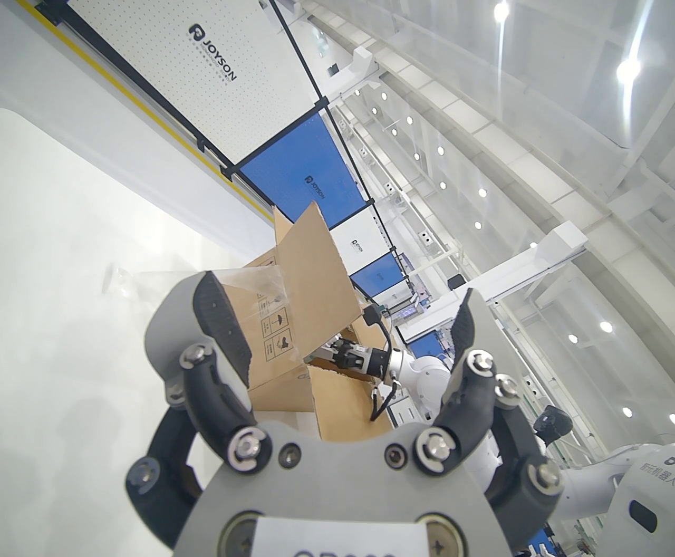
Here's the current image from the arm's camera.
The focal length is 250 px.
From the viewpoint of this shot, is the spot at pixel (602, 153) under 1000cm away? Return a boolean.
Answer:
true
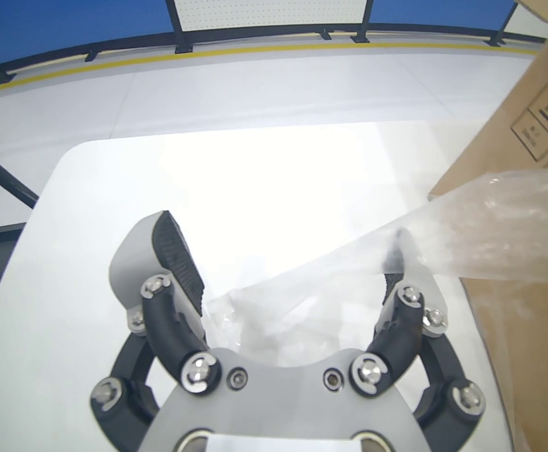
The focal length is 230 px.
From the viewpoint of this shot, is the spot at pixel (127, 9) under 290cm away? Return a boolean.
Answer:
true
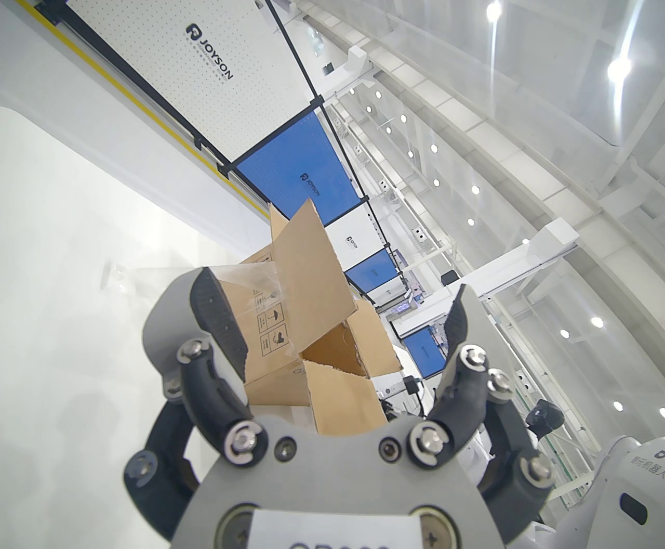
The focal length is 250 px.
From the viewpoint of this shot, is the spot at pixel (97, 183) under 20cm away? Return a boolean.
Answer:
false
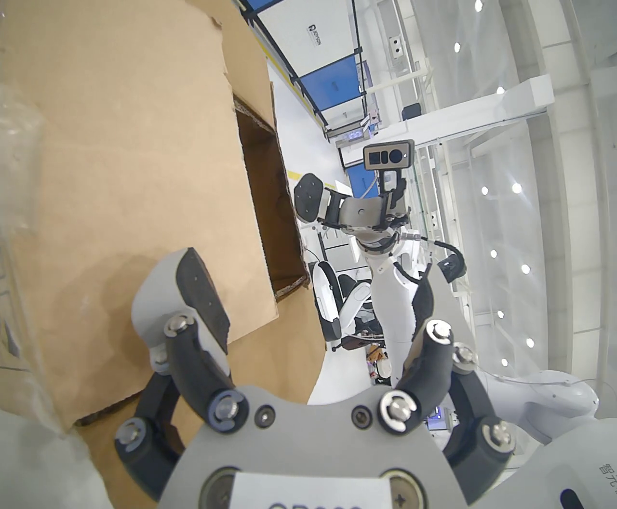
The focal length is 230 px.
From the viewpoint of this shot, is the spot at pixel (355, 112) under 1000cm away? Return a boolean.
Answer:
true
